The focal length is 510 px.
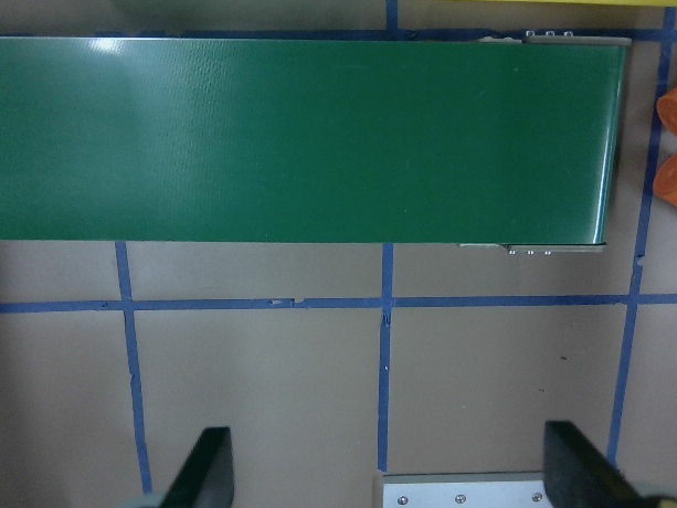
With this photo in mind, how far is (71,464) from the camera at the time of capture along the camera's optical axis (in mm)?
536

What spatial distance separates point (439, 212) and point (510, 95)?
0.328 ft

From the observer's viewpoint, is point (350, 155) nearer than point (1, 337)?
Yes

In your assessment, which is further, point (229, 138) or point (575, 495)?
point (229, 138)

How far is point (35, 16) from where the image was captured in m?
0.428

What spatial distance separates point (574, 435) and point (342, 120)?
29.4 centimetres

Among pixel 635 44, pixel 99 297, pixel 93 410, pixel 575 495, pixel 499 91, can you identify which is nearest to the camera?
pixel 575 495

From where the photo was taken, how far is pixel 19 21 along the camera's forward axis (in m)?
0.429

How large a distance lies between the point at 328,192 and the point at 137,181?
0.474 feet

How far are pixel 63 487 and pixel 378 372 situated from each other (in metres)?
0.354

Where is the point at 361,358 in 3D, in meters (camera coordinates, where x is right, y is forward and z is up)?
(0.023, 0.505, -0.103)

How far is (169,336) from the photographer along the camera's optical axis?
1.638 feet

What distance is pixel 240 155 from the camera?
386mm

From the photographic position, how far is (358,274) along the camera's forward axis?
1.582ft

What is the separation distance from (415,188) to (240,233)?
0.140 meters

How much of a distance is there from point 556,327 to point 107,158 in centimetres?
42.5

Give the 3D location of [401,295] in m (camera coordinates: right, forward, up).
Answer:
(0.060, 0.488, -0.039)

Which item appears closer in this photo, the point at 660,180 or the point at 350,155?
the point at 350,155

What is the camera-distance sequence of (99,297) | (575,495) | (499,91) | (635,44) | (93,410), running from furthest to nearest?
(93,410)
(99,297)
(635,44)
(499,91)
(575,495)

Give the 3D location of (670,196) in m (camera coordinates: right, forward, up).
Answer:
(0.285, 0.434, 0.050)

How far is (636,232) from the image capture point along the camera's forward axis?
1.557 ft

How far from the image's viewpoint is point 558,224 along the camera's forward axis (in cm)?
39.7

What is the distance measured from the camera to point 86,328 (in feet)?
1.631
